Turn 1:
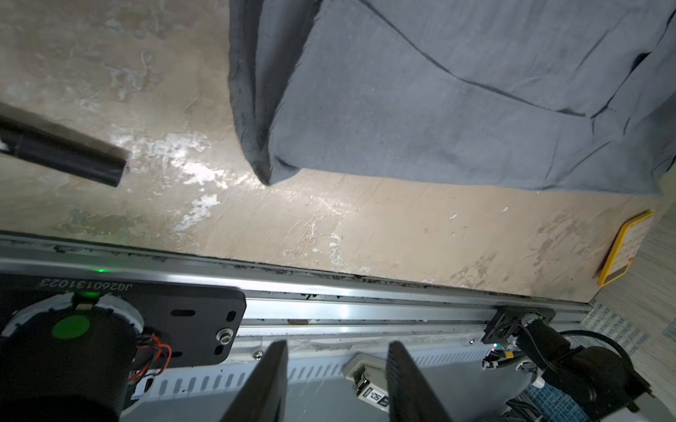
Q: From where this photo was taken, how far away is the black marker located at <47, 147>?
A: Around 125 millimetres.
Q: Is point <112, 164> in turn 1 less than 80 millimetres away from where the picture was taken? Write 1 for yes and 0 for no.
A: 0
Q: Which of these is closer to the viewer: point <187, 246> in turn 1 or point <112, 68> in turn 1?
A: Point <112, 68> in turn 1 is in front.
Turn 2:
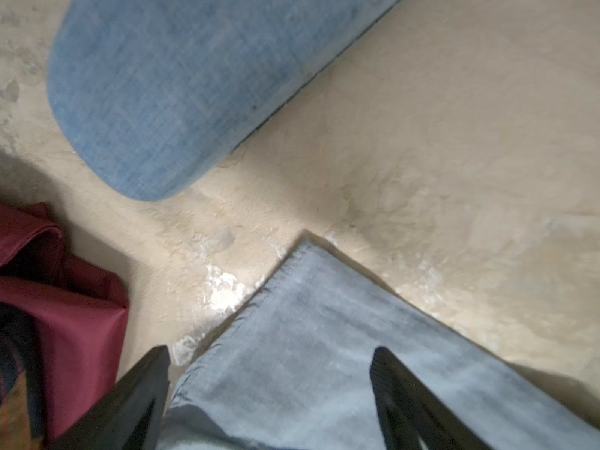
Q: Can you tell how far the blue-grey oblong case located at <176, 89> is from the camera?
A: Approximately 64 millimetres.
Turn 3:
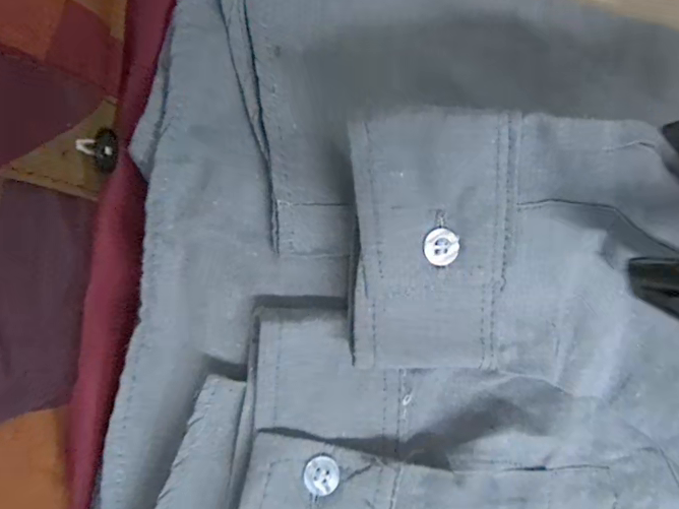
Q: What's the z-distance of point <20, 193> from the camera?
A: I'd estimate 193 millimetres.
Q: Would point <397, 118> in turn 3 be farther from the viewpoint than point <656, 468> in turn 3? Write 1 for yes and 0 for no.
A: 0
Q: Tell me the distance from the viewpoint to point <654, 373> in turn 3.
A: About 241 millimetres.
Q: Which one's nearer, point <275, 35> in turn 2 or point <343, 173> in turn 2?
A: Point <275, 35> in turn 2, it seems.
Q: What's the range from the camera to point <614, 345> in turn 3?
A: Depth: 233 millimetres.
